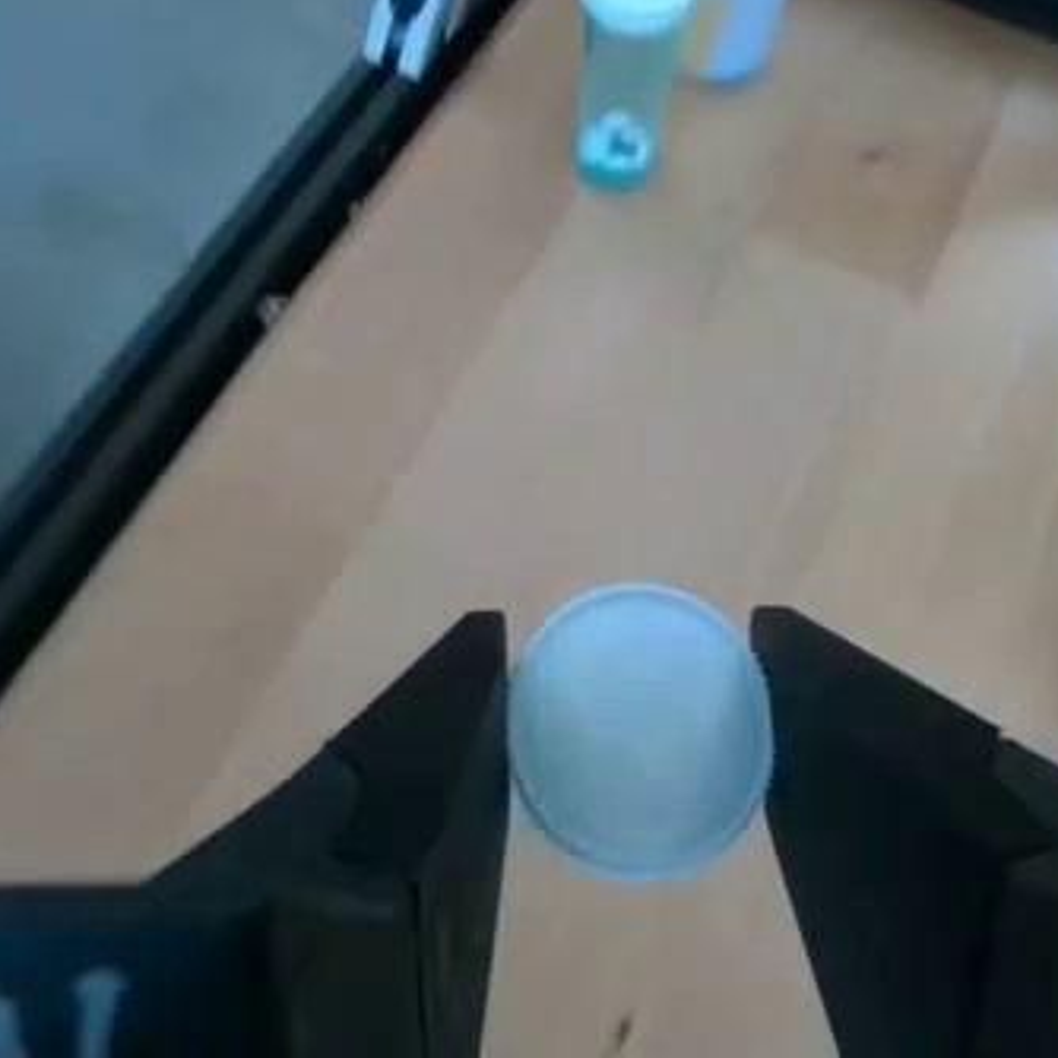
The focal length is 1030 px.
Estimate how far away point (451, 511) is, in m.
0.242
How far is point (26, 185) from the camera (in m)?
1.225
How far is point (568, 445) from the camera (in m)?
0.250
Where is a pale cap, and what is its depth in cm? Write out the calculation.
Position in the image: (638, 730)
Opposite edges: (641, 584), (641, 879)
Span in pixels = 879 - 584 = 295 px
Real span ~ 2.7 cm
Distance from the camera = focal length * real span / span in pixels = 1030 * 2.7 / 295 = 9.4 cm
